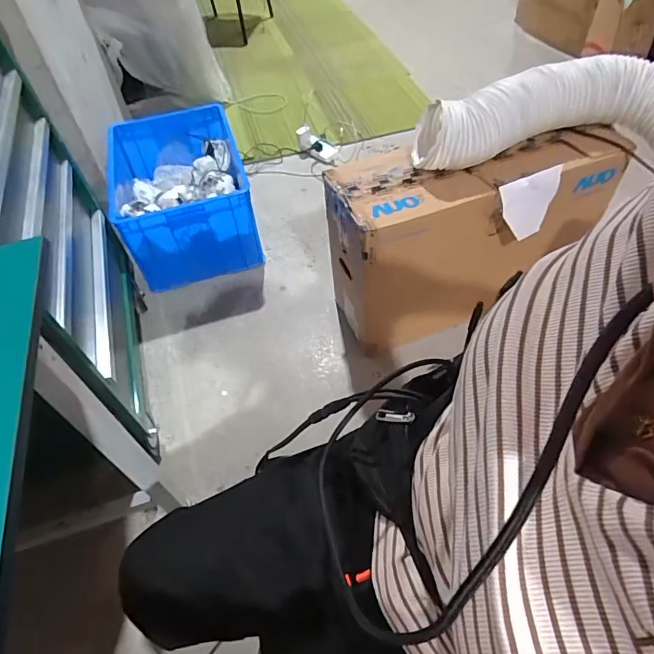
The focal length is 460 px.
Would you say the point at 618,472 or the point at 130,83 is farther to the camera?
the point at 130,83

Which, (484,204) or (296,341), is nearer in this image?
(484,204)

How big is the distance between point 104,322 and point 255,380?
0.451 m

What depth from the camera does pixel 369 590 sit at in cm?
40.6

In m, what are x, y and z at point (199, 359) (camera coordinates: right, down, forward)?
(-0.380, 0.096, 1.381)

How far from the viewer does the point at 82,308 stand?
122.4 cm

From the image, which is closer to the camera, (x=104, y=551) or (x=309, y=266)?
(x=104, y=551)

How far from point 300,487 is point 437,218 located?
28.05 inches

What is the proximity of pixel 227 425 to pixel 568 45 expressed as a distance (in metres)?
2.470

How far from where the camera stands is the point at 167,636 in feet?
1.854

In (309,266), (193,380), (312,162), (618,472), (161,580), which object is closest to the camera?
(618,472)

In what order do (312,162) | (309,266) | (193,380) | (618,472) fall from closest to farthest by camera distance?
(618,472) → (193,380) → (309,266) → (312,162)

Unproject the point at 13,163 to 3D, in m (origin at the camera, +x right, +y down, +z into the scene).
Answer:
(-0.703, -0.367, 1.038)

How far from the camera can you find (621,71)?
1044mm

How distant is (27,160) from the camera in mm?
1070

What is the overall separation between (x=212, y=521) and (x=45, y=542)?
679 millimetres

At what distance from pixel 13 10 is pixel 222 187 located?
0.696 m

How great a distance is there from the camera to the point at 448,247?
3.700 ft

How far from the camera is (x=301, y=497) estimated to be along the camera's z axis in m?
0.524

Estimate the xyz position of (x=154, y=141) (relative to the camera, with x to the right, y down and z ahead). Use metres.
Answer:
(-0.640, -0.691, 1.724)

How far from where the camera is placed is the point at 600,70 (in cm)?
105.0

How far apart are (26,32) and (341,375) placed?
1.229m

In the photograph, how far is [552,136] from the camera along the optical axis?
3.730 feet
